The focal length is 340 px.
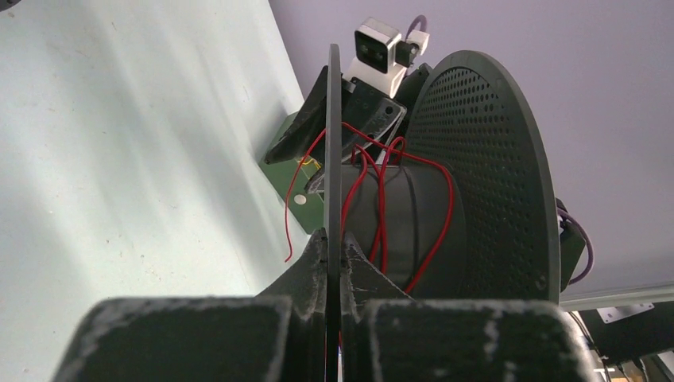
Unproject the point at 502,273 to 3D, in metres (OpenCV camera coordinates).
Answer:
(0.067, 0.034, 0.140)

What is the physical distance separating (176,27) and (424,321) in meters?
0.577

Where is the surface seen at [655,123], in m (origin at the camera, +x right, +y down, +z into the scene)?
(0.636, -0.136, 0.682)

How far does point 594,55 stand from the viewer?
2.241 ft

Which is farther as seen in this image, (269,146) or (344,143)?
(269,146)

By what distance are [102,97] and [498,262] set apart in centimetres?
40.6

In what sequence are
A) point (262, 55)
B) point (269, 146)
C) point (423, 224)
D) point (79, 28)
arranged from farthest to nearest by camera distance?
point (262, 55), point (269, 146), point (79, 28), point (423, 224)

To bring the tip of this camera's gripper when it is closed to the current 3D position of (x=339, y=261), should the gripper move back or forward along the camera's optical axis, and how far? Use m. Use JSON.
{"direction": "back", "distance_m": 0.049}

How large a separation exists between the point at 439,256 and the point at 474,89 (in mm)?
81

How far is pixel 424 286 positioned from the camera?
169 millimetres

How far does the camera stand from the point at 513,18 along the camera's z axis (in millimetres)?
709

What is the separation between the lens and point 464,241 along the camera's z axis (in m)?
0.166

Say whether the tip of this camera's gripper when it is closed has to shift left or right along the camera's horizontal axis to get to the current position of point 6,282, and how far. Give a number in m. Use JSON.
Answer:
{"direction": "left", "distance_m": 0.245}

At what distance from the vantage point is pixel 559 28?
0.689 metres

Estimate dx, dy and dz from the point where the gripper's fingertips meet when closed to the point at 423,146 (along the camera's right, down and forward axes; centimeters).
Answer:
(5.3, -4.7, 6.1)

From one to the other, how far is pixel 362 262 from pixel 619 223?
2.931 feet

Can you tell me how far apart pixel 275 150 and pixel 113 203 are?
0.172 m

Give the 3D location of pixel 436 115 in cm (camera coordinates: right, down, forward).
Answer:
(5.6, -4.3, 19.5)

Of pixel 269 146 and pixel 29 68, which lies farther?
pixel 269 146

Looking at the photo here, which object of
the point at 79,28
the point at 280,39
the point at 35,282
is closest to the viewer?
the point at 35,282

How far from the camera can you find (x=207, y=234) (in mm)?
442

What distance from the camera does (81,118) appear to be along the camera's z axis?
33.3cm

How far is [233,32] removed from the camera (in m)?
0.627

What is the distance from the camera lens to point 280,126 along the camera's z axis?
0.697 meters

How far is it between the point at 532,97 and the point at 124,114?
75.9 cm

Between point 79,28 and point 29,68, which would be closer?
point 29,68

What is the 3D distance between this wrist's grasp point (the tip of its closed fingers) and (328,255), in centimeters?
4.3
